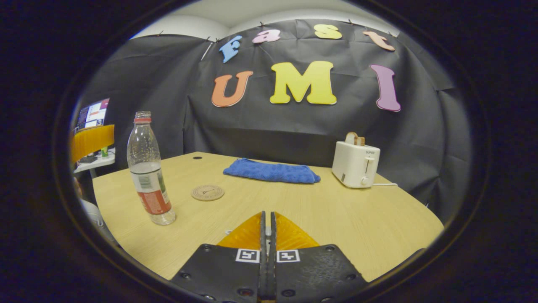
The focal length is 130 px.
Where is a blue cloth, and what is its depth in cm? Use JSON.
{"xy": [280, 173], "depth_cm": 48.4}
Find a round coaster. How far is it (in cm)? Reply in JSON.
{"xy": [206, 192], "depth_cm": 31.5}
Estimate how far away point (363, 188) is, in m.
0.383
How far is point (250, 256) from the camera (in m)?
0.061
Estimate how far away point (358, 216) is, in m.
0.229
